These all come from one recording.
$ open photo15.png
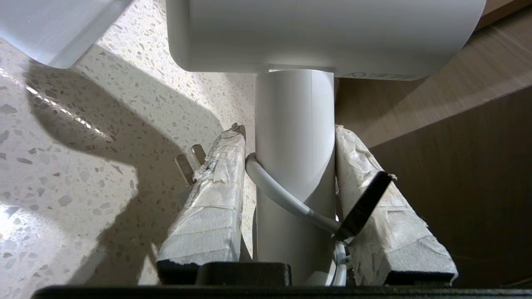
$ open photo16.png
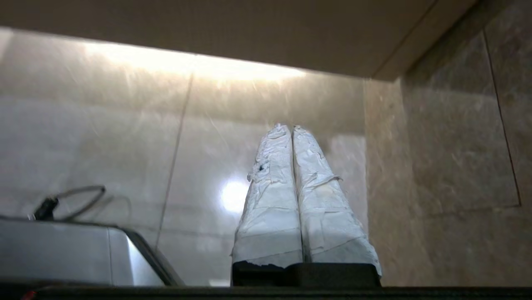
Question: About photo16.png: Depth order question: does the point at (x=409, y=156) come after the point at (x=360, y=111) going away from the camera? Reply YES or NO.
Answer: NO.

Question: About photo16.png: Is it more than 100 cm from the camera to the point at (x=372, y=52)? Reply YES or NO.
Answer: NO.

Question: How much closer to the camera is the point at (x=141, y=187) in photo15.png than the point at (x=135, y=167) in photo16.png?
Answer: 59.1 cm.

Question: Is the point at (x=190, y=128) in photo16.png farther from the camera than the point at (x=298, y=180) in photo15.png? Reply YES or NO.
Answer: YES.

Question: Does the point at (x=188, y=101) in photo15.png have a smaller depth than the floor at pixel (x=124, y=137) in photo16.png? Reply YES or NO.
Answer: YES.

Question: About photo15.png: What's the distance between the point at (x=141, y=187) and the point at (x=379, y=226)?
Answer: 12.9 cm.

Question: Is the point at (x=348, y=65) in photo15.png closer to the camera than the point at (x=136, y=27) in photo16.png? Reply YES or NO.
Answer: YES.

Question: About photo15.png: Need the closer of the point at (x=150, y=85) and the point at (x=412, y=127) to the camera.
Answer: The point at (x=150, y=85).

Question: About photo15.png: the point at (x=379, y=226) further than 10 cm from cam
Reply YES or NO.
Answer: NO.

